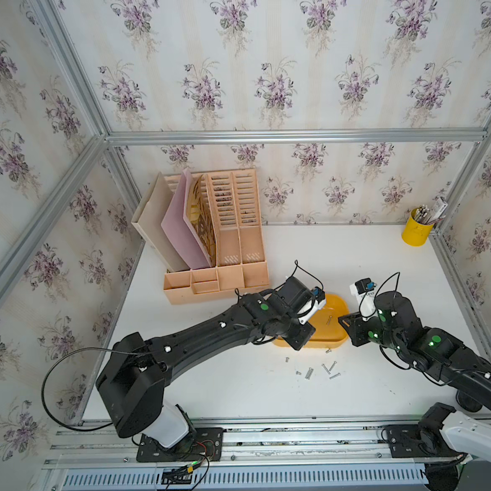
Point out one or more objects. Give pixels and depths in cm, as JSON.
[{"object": "yellow pen holder cup", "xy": [415, 232], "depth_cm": 111.5}, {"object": "pink desk file organizer", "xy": [223, 217], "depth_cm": 116.4}, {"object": "pink folder", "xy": [193, 256], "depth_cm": 97.4}, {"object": "pens in cup", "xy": [431, 216], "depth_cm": 109.5}, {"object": "beige folder", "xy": [149, 217], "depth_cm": 84.8}, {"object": "white slotted cable duct", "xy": [69, 483], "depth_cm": 70.1}]
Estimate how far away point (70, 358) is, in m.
0.826
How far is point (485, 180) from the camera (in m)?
1.017
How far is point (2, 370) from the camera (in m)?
0.628
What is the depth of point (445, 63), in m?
0.842
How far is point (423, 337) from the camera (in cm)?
58.0
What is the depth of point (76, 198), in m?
0.863
